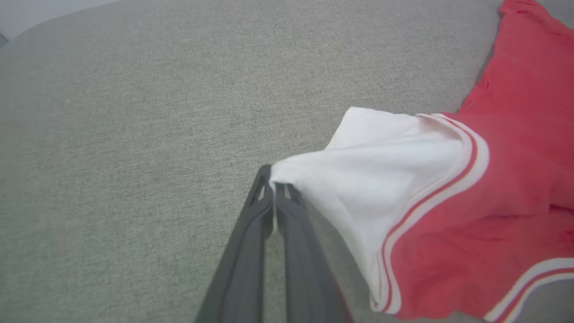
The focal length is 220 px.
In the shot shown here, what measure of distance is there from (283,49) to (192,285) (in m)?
0.214

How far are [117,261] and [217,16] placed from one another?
27.2 cm

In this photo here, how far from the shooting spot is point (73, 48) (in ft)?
0.832

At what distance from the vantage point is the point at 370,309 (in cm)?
12.4

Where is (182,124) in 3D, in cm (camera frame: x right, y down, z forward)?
(-8.5, -2.5, 17.9)

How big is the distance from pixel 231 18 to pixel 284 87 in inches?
5.49

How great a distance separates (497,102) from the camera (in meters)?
0.179

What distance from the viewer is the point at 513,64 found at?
0.200 metres

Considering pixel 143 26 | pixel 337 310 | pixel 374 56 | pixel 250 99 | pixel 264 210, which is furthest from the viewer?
pixel 143 26

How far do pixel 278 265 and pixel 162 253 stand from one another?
0.074 m

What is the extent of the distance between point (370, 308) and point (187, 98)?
0.204m

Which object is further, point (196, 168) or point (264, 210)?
point (196, 168)

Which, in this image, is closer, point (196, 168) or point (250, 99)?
point (196, 168)

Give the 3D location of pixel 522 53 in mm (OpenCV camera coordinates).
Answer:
(236, -102, 208)

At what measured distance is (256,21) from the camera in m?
0.254

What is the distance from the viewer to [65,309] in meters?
0.122

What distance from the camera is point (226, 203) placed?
0.150m

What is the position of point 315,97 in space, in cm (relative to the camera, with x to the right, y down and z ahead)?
(2.4, -4.9, 18.9)

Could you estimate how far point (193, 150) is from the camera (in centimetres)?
16.8

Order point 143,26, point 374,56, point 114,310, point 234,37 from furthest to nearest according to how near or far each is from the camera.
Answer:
1. point 143,26
2. point 234,37
3. point 374,56
4. point 114,310

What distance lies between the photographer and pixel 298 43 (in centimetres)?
22.8

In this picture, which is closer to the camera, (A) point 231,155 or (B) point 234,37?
(A) point 231,155

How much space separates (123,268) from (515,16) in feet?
1.497
